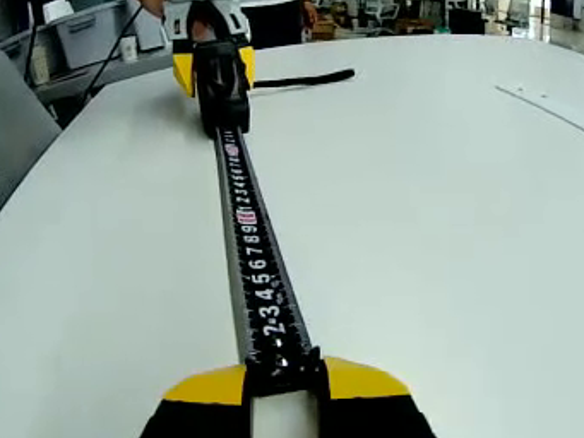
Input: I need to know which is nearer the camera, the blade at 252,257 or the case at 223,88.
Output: blade
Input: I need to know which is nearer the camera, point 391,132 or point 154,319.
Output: point 154,319
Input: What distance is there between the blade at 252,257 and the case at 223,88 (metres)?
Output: 0.19
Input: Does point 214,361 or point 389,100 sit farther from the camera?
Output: point 389,100
